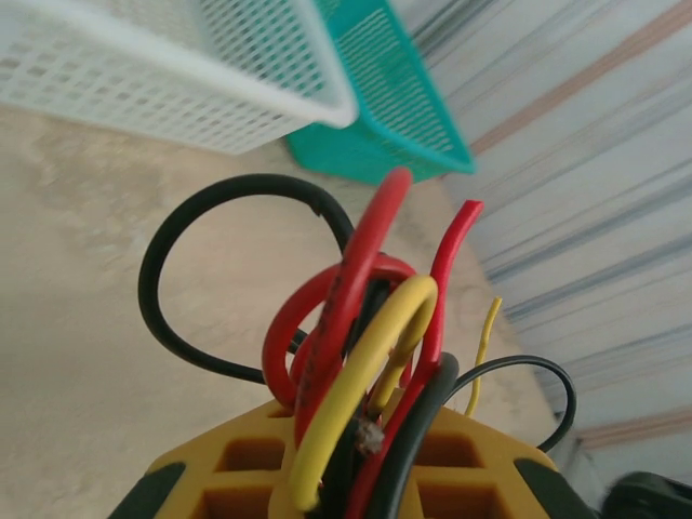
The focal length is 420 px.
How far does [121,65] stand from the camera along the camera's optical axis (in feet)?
0.68

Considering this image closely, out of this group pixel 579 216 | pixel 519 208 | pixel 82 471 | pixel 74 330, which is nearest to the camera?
pixel 82 471

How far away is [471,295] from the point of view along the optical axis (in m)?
0.62

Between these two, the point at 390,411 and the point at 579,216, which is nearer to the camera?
the point at 390,411

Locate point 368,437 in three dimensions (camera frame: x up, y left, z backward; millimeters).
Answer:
(-25, -4, -57)

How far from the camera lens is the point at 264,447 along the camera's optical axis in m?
0.07

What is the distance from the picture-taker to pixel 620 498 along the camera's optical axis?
36.5cm

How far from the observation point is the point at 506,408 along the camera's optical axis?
0.53 metres

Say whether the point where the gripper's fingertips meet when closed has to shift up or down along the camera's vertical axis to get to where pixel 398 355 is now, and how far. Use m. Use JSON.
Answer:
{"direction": "up", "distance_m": 0.018}

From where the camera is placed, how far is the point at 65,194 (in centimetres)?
23.9

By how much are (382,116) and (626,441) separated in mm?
621

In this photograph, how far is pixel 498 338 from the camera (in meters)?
0.62

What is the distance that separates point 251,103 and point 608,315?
0.65 m

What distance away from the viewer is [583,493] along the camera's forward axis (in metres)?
0.59

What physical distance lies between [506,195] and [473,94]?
201 mm

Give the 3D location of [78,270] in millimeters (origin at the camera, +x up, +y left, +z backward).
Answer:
(-8, 142, -225)

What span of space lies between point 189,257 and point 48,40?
0.461ft

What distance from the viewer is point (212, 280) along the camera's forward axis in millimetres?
288

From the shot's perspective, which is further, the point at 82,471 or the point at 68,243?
the point at 68,243

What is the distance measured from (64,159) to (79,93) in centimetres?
4.2

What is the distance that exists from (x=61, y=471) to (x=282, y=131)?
0.24 metres

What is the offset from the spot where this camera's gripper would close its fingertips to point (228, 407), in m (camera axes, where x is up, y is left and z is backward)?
(-0.057, 0.069, -0.160)

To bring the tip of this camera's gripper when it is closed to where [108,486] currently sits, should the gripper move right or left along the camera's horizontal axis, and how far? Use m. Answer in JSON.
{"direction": "left", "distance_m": 0.108}

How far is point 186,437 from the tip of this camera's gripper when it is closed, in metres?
0.17

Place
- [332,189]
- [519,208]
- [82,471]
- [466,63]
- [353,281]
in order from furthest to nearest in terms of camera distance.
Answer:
1. [466,63]
2. [519,208]
3. [332,189]
4. [82,471]
5. [353,281]

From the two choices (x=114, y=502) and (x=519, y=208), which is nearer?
(x=114, y=502)

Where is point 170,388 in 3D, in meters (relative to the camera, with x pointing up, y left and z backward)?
(-0.073, 0.095, -0.233)
